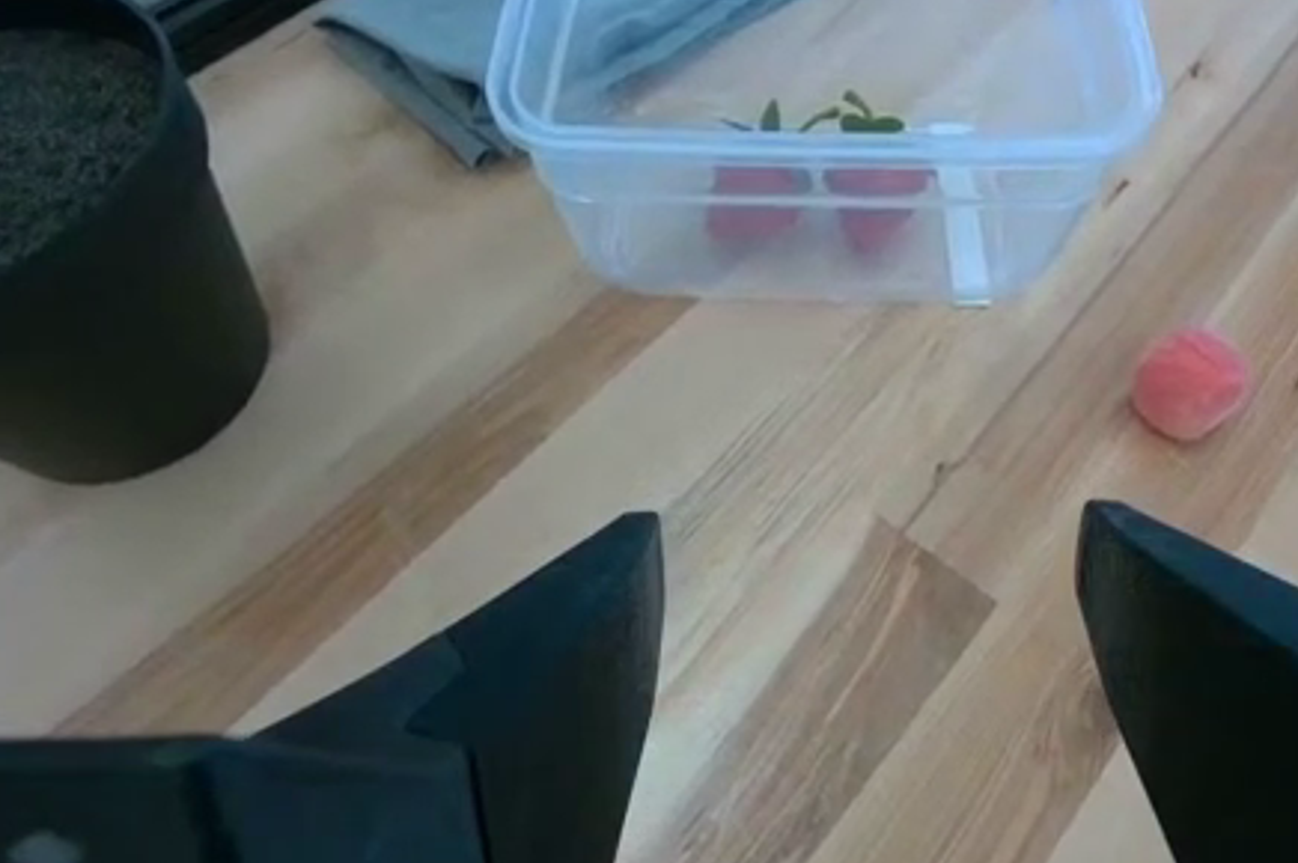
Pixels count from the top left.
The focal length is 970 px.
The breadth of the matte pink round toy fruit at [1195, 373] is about thirty-two millimetres.
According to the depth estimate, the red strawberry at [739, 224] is two hundred sixty-nine millimetres from the camera.
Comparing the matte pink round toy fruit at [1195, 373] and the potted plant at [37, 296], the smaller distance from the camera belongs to the potted plant.
